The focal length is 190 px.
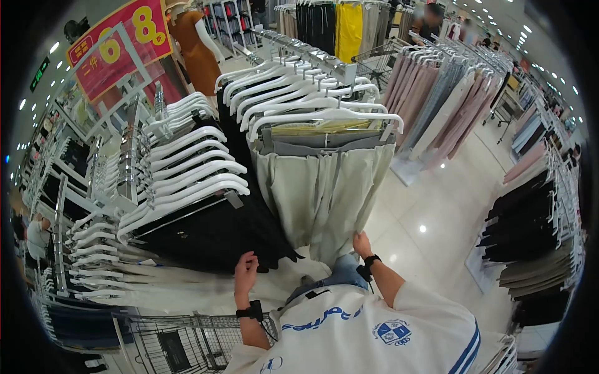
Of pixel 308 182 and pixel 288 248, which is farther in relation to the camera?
pixel 288 248

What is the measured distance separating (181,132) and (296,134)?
0.356 meters

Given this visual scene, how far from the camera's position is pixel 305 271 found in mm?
1425

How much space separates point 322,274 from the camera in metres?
1.462

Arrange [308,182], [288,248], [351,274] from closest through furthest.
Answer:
[308,182] → [351,274] → [288,248]

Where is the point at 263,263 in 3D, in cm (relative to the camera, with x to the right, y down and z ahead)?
(-19.6, 39.8, 92.5)

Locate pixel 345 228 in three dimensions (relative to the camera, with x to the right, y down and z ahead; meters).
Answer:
(0.174, 0.166, 0.719)

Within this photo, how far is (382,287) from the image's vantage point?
0.465 meters

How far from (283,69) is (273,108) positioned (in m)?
0.164

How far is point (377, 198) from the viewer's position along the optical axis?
1.610m

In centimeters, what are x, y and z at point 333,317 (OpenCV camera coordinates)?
(6.1, 24.6, 29.6)

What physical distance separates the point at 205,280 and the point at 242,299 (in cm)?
26.0

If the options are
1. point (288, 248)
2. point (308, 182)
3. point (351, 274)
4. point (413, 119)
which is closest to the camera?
point (308, 182)

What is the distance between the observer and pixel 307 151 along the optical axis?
17.39 inches

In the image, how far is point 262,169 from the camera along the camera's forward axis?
18.53 inches

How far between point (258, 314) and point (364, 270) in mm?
367

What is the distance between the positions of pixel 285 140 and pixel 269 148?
0.131 feet

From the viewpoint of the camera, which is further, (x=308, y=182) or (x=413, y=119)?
(x=413, y=119)

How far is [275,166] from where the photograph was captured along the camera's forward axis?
1.532 ft

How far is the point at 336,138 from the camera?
42.9cm

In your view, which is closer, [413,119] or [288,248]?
[288,248]

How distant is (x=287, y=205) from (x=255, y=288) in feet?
2.963

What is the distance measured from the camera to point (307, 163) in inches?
19.22
